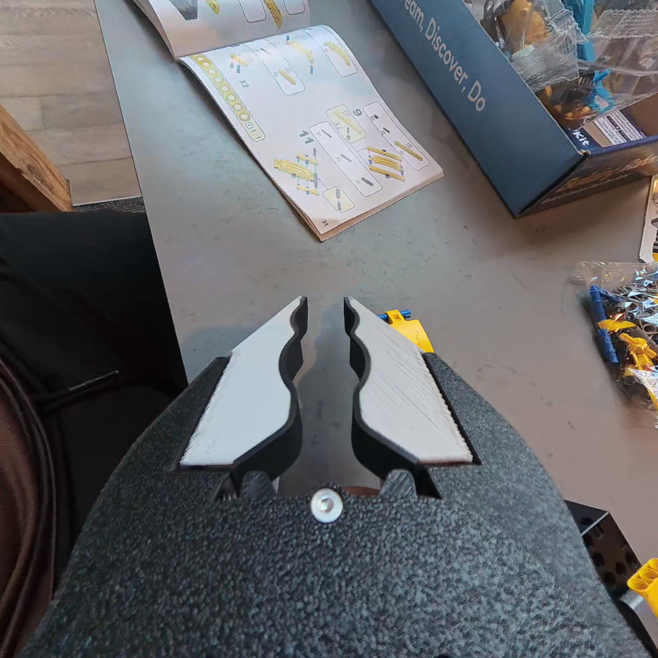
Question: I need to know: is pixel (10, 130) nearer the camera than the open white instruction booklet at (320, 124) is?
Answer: No.

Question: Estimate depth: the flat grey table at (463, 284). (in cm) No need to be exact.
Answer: 19 cm.

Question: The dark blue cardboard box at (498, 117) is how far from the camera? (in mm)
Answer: 206 mm.

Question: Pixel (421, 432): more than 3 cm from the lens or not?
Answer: Yes.

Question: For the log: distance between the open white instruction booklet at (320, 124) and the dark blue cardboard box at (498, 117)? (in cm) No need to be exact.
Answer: 13 cm.

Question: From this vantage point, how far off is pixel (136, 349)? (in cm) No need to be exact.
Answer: 26 cm.

